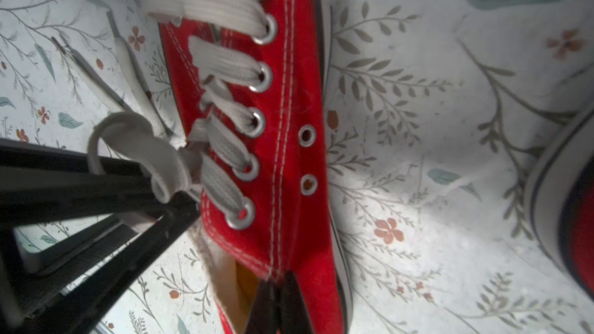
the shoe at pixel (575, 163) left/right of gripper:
right
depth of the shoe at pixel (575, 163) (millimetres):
85
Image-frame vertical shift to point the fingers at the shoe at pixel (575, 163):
up
